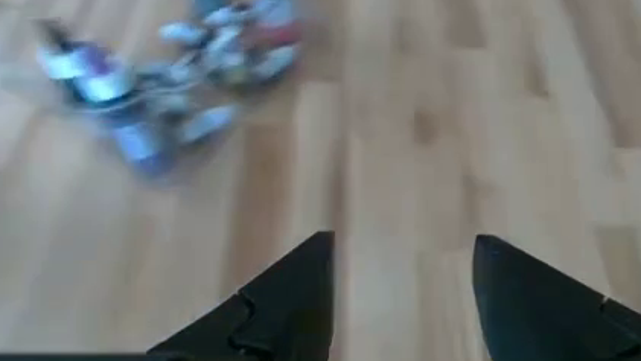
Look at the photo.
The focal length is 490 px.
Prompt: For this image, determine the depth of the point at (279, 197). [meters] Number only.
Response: 0.392

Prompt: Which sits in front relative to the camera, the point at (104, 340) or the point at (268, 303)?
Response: point at (268, 303)

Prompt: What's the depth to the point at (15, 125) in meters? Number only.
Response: 0.458

